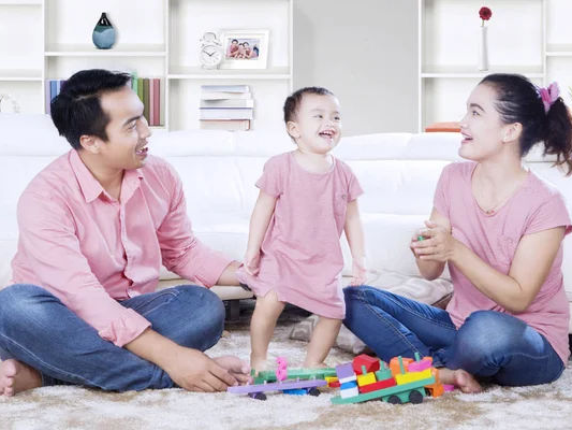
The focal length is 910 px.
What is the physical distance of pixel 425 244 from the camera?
1.91m

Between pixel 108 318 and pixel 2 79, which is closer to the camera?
pixel 108 318

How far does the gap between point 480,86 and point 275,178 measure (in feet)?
1.73

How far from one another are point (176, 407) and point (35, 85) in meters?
3.92

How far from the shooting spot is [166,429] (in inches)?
65.2

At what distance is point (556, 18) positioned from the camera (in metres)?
5.06

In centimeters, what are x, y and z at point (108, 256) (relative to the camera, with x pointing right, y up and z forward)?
(-40, -9, 205)

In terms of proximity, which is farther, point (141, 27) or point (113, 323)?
point (141, 27)

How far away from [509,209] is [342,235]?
0.90m

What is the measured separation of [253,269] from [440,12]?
3.36 meters

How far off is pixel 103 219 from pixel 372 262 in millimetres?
970

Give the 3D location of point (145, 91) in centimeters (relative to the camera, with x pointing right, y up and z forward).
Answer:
(-79, 69, 514)

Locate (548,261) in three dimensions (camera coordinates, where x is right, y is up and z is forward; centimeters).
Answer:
(57, -10, 198)

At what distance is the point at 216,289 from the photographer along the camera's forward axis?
9.13 ft

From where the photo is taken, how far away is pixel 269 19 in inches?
207

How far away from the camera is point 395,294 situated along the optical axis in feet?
7.98

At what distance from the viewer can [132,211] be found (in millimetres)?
2125

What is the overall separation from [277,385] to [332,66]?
139 inches

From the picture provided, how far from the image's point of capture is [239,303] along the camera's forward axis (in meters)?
3.28

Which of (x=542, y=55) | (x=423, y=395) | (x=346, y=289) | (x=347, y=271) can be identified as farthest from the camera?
(x=542, y=55)

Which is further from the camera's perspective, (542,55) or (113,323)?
(542,55)

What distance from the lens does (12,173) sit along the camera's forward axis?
10.6 ft

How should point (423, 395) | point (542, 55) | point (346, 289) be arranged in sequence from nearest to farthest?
point (423, 395)
point (346, 289)
point (542, 55)
